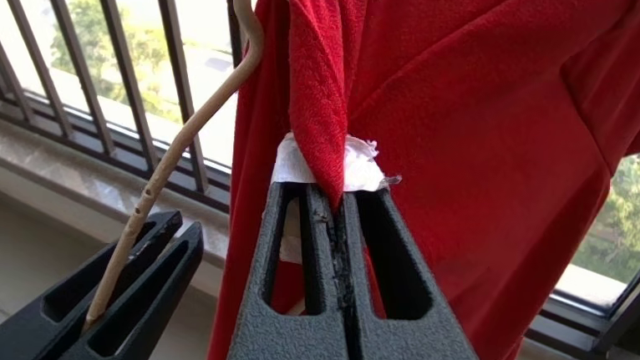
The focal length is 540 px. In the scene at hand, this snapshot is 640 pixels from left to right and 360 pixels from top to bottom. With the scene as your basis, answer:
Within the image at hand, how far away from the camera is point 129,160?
105.7 centimetres

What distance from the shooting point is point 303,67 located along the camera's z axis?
11.4cm

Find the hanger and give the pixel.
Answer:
[214,103]

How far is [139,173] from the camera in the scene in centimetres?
107.0

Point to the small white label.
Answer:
[363, 164]

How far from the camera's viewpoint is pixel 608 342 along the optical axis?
797 millimetres

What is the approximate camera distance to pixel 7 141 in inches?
46.78
